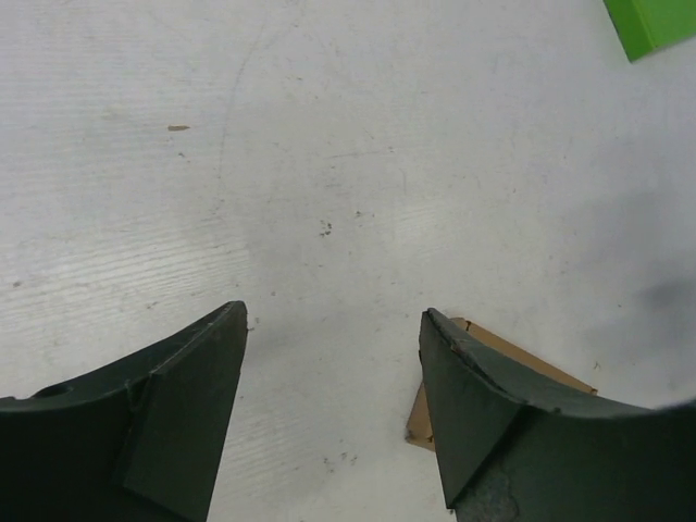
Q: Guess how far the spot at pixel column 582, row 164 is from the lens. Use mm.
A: Approximately 385 millimetres.
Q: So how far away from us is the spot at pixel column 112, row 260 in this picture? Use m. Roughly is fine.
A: Approximately 0.24 metres.
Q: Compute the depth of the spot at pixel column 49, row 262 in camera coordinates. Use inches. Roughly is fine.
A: Approximately 9 inches.
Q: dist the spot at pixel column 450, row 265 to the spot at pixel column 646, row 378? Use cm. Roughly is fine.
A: Approximately 23 centimetres.
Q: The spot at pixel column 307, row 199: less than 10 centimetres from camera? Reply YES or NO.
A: NO.
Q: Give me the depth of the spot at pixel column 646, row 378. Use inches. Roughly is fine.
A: Approximately 15 inches.
